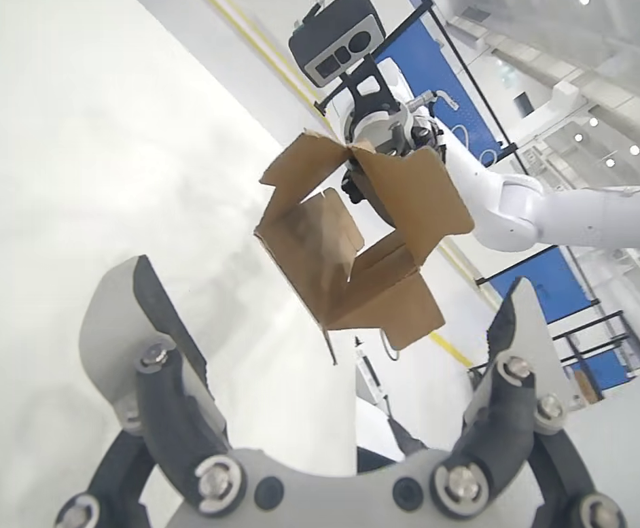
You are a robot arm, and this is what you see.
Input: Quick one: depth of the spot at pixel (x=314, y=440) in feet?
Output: 1.1 feet.
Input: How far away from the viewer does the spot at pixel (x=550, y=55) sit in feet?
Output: The camera is 16.1 feet from the spot at pixel (x=550, y=55).
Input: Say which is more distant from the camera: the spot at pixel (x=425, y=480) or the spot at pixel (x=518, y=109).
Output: The spot at pixel (x=518, y=109) sits farther back.
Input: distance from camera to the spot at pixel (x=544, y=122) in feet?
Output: 15.8 feet, roughly.
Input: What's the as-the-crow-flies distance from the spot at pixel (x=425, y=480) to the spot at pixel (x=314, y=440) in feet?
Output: Around 1.1 feet.
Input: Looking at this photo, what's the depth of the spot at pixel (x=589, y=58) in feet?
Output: I'd estimate 14.8 feet.
